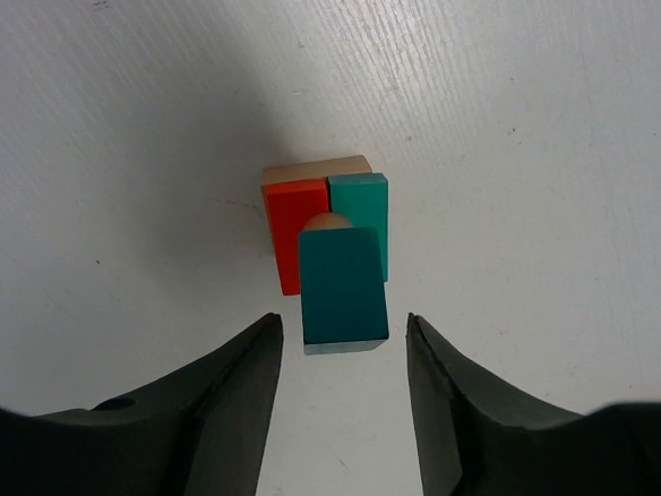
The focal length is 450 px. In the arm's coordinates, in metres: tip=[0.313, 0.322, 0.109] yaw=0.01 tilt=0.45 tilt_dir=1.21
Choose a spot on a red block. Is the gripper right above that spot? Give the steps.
Red block: pixel (292, 204)
Where the gripper would land: (343, 323)
Gap right in the picture ≈ -0.014 m
Gap up in the picture ≈ 0.024 m
Picture right, in the arm's axes = (cos(yaw), sin(yaw)) = (cos(0.01), sin(0.01)) = (1.000, 0.010)
Picture up, in the arm's axes = (-sin(yaw), cos(yaw)) = (-0.010, 1.000)
Move = gap right * picture right + gap up * picture up = -0.014 * (1.000, 0.010) + 0.024 * (-0.010, 1.000) = (-0.014, 0.024) m
New position = tip + move = (0.313, 0.322) + (-0.014, 0.024) = (0.299, 0.346) m
Length of the move = sqrt((-0.014)^2 + 0.024^2) = 0.028 m
Lined up (within 0.02 m)? 0.028 >= 0.02, so no
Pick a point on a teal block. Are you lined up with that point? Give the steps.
Teal block: pixel (341, 266)
Where the gripper would land: (343, 323)
Gap right in the picture ≈ -0.001 m
Gap up in the picture ≈ 0.023 m
Picture right, in the arm's axes = (cos(yaw), sin(yaw)) = (cos(0.01), sin(0.01)) = (1.000, 0.010)
Picture up, in the arm's axes = (-sin(yaw), cos(yaw)) = (-0.010, 1.000)
Move = gap right * picture right + gap up * picture up = -0.001 * (1.000, 0.010) + 0.023 * (-0.010, 1.000) = (-0.001, 0.023) m
New position = tip + move = (0.313, 0.322) + (-0.001, 0.023) = (0.312, 0.345) m
Length of the move = sqrt((-0.001)^2 + 0.023^2) = 0.023 m
Lined up (within 0.02 m)? 0.023 >= 0.02, so no
